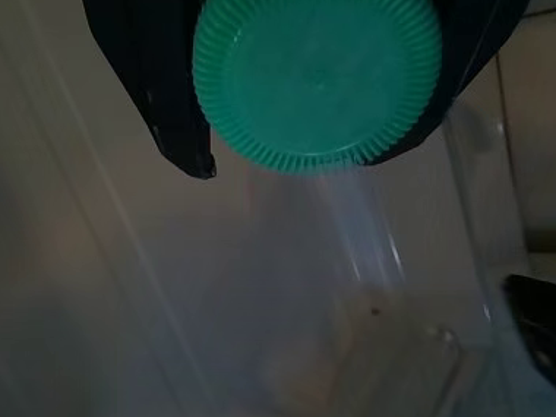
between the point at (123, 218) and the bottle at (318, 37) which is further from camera point at (123, 218)
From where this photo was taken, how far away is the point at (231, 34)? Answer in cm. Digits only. 7
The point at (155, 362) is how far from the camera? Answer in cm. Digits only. 24
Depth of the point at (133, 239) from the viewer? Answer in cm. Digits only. 23
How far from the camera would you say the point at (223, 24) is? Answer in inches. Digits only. 3
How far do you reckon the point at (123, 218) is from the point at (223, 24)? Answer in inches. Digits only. 7
